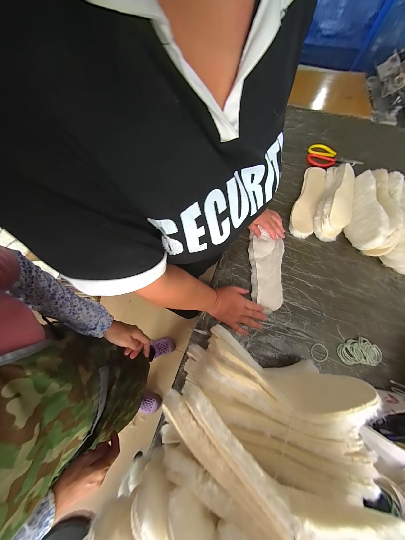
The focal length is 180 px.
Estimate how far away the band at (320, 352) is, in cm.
44.5
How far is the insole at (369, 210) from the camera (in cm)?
52.2
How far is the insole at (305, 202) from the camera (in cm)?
57.7
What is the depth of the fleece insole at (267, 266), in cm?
50.3
